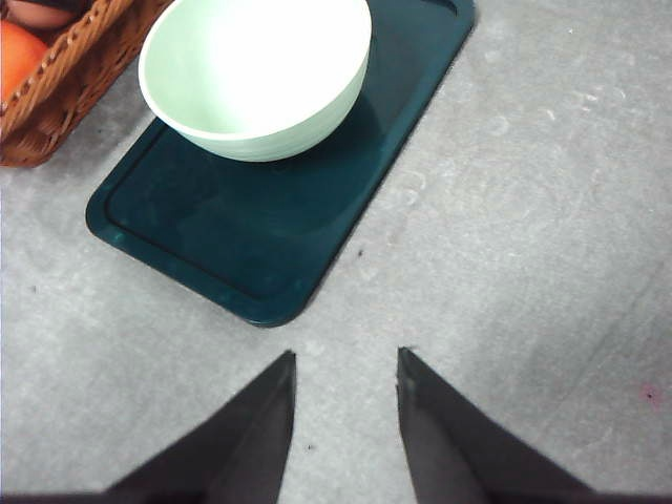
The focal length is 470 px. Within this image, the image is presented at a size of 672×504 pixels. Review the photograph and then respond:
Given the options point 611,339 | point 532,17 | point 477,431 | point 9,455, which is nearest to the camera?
point 477,431

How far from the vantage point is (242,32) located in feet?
1.027

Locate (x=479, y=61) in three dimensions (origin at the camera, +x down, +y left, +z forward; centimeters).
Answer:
(-12.5, -8.9, 31.5)

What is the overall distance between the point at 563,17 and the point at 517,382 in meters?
0.245

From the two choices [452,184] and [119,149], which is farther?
[119,149]

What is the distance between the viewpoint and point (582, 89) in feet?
0.968

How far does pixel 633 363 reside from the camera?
9.07 inches

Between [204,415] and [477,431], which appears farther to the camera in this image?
[204,415]

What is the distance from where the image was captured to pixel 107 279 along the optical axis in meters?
0.291

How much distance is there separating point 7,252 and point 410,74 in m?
0.288

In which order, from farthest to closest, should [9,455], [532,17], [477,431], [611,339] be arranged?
[532,17] > [9,455] > [611,339] > [477,431]

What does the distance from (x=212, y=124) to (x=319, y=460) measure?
20.5 centimetres

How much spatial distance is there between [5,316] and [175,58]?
0.189 meters

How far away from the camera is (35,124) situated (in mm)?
303

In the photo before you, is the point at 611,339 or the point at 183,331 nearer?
the point at 611,339

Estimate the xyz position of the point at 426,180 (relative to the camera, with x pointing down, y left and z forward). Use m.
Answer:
(-0.043, -0.049, 0.286)

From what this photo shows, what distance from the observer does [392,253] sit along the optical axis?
10.68 inches

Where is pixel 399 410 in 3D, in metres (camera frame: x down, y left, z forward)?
(0.039, -0.013, 0.115)

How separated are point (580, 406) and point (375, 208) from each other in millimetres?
148

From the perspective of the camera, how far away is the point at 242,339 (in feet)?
0.866

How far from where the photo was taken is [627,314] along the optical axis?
0.787 ft

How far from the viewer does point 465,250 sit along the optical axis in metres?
0.266
